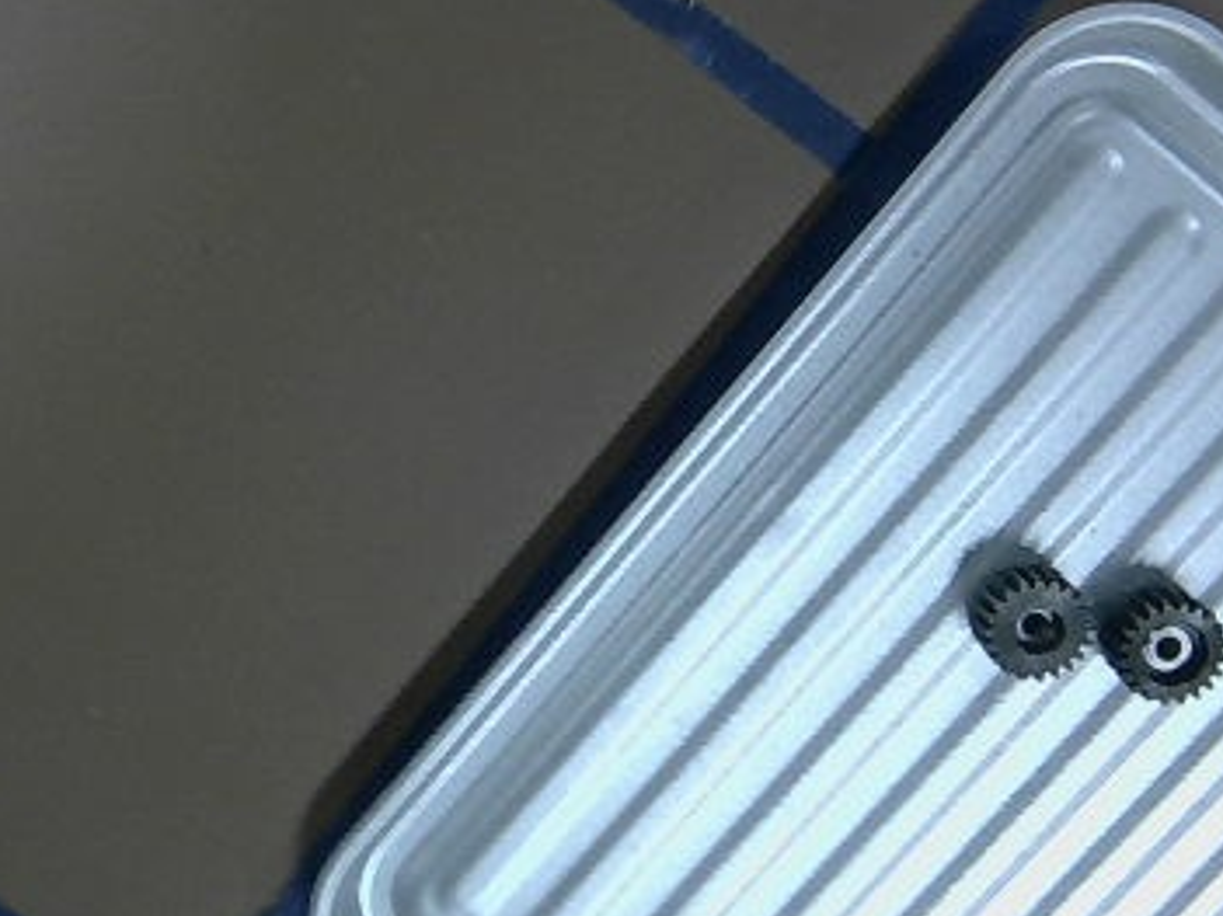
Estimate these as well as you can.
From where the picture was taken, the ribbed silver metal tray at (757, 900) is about 33.9 cm away.
